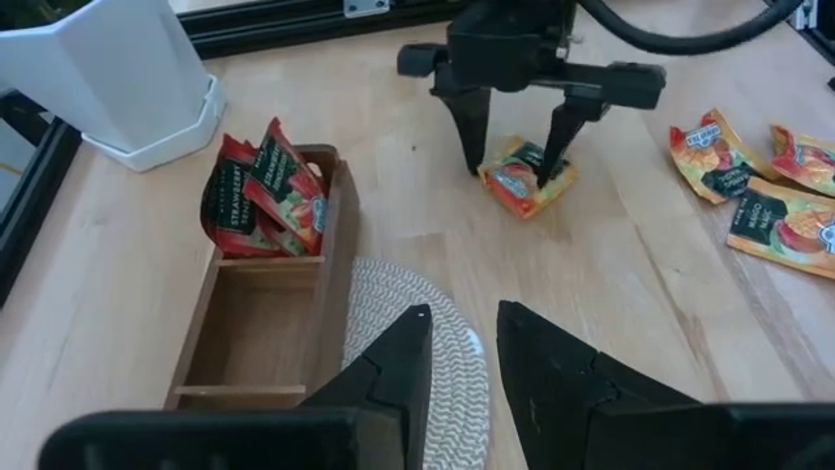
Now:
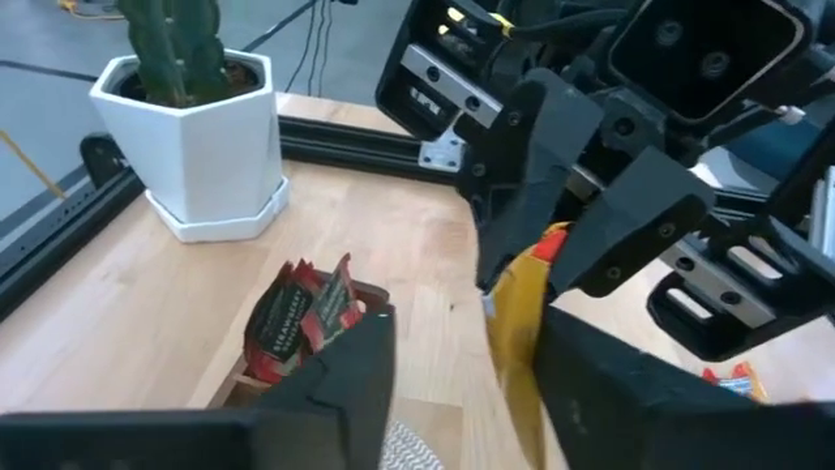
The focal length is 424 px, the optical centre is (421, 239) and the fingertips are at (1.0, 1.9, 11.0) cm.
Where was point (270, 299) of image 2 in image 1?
[216, 183]
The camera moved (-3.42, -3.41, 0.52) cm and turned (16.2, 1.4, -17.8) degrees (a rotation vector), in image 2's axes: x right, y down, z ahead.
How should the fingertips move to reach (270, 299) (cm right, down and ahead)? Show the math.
In image 1: (216, 183)
Lens distortion: small
With the camera's turn undone = (216, 183) rotated by (-16.2, -1.4, 17.8) degrees = (215, 240)
Shift in y = 240 - 299 = -59 px
Pixels from centre = 240 - 239 = 1 px
Depth = (focal length * move down - pixels from centre * move ahead) / shift = (424 * (-3.41) - 1 * 0.52) / (-59) = (-1445.84 - 0.52) / (-59) = -1446.36 / (-59) = 24.5 cm
Right of the camera = (x - centre x) * depth / focal length = (270 - 421) * 24.5 / 424 = -8.7 cm
Down from the camera = (y - centre y) * depth / focal length = (299 - 239) * 24.5 / 424 = 3.5 cm
From the fingertips = (right, down, depth) - fingertips = (-8.7, 3.5, 24.5) - (1.0, 1.9, 11.0) = (-9.7, 1.6, 13.5) cm
Is that point where the fingertips would close? no
